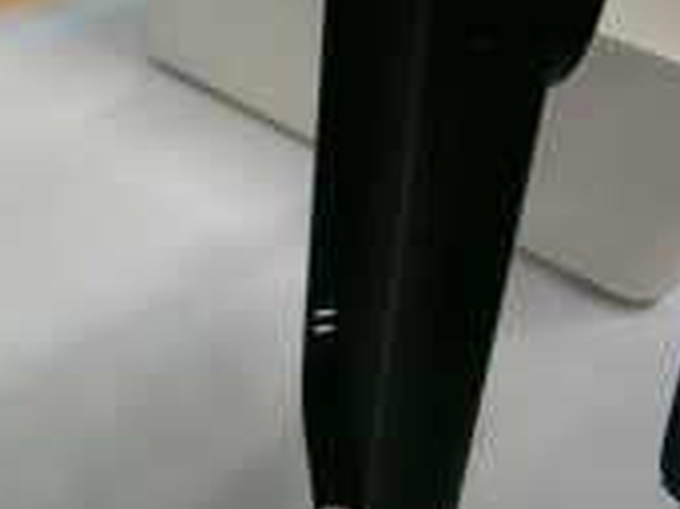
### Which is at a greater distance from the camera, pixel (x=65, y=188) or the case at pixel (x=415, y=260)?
pixel (x=65, y=188)

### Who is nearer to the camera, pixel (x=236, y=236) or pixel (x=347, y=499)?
pixel (x=347, y=499)

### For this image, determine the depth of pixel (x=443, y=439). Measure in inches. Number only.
4.1

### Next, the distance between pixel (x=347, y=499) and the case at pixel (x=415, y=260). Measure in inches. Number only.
3.5

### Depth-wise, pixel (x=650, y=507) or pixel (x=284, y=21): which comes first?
pixel (x=650, y=507)

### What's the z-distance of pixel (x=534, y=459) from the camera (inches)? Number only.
10.9

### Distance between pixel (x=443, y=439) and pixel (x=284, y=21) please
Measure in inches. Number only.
11.2

